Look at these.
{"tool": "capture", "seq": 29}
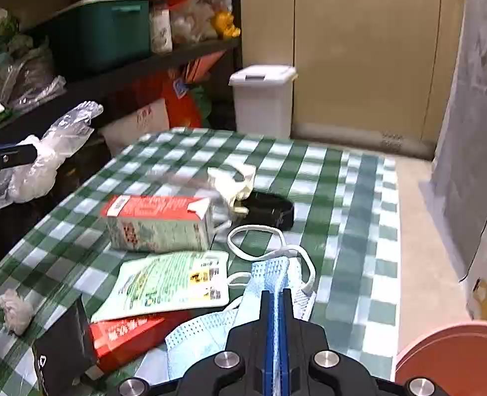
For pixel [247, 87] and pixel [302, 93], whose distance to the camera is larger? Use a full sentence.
Checking pixel [247, 87] against pixel [302, 93], the farther from the camera turns out to be pixel [302, 93].
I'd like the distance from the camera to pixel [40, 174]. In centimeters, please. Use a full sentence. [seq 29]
The camera sees pixel [40, 174] at a depth of 24.2 centimeters.
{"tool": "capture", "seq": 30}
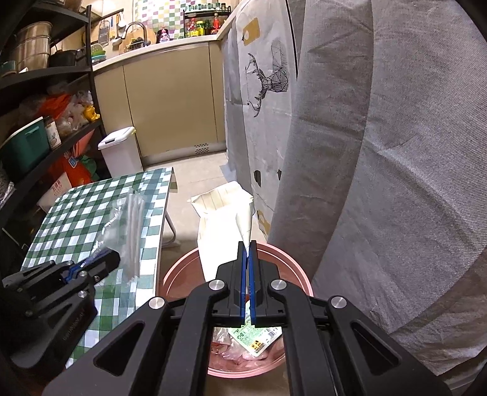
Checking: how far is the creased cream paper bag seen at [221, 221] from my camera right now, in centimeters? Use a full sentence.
Measured from the camera, the creased cream paper bag seen at [221, 221] is 15.3 centimeters away.
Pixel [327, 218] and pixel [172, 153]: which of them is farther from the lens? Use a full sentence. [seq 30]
Looking at pixel [327, 218] and pixel [172, 153], the one further back is pixel [172, 153].
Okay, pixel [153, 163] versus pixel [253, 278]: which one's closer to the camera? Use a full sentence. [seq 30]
When pixel [153, 163] and pixel [253, 278] are compared by distance to the camera, the closer is pixel [253, 278].
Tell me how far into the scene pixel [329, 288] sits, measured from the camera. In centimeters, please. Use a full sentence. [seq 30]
The picture puts pixel [329, 288] at a depth of 29.3 centimeters.
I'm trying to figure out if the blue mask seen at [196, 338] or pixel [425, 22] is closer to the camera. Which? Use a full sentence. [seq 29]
From the camera's viewpoint, the closer of the blue mask seen at [196, 338] and pixel [425, 22] is the blue mask seen at [196, 338].
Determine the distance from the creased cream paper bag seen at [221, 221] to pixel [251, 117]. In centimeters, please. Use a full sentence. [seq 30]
From the creased cream paper bag seen at [221, 221] to pixel [251, 117] it is 46.9 centimeters.
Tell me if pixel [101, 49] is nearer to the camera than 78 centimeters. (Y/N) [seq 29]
Y
